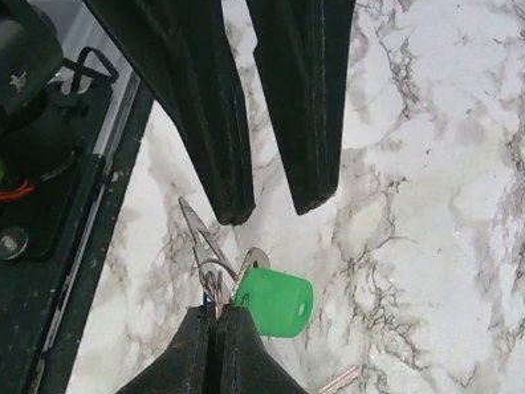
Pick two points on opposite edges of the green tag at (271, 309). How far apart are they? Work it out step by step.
Physical size ≈ 2.1 cm
Endpoints: (265, 334), (281, 273)
Size in pixels = √((281 - 265)² + (334 - 273)²) = 63 px
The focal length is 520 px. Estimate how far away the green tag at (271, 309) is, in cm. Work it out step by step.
Depth = focal length × physical size / size in pixels = 520 × 2.1 / 63 = 17.3 cm
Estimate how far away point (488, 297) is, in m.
0.329
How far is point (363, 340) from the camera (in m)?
0.327
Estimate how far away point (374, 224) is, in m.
0.371
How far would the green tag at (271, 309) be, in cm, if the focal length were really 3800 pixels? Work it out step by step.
Depth = focal length × physical size / size in pixels = 3800 × 2.1 / 63 = 126.7 cm
